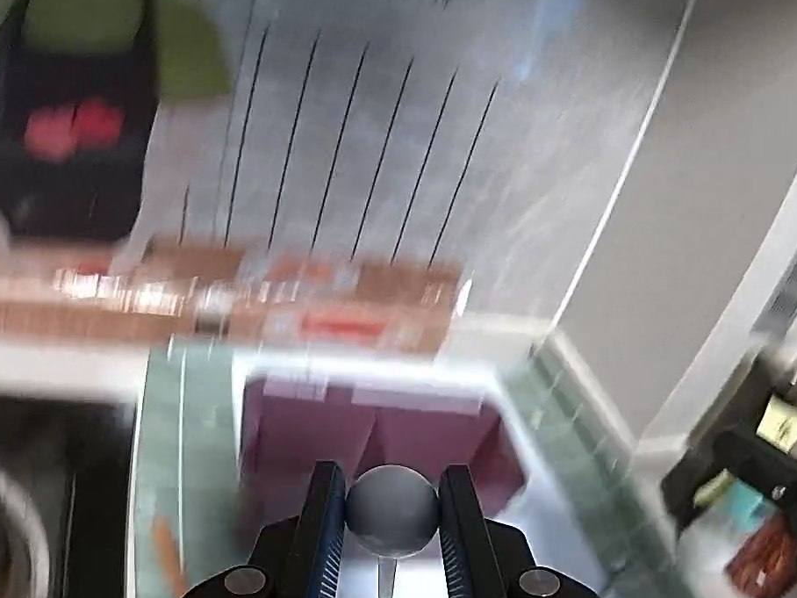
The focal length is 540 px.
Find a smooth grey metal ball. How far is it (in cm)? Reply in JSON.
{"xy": [393, 505], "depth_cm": 11.3}
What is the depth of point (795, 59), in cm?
31.3
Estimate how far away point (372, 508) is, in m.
0.113
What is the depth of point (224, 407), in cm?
46.9
